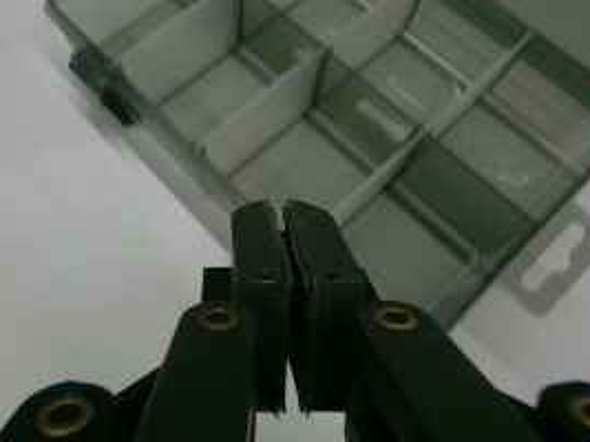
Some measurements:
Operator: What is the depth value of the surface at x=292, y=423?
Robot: 17.4 cm.
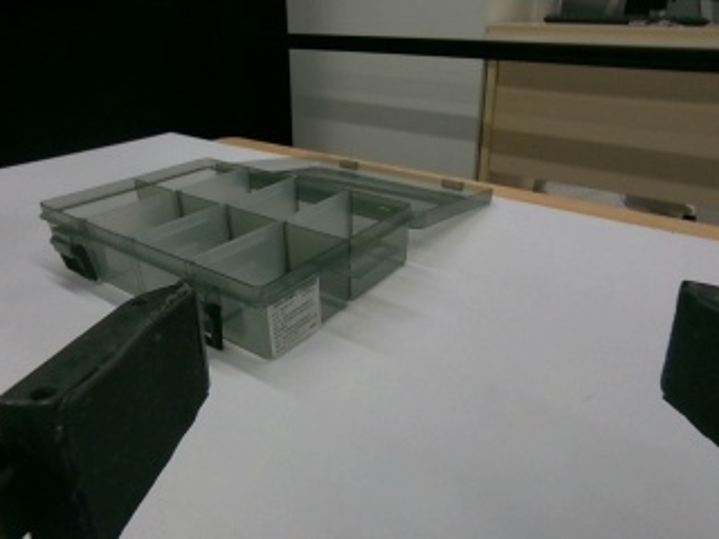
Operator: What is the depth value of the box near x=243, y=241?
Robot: 25.9 cm.
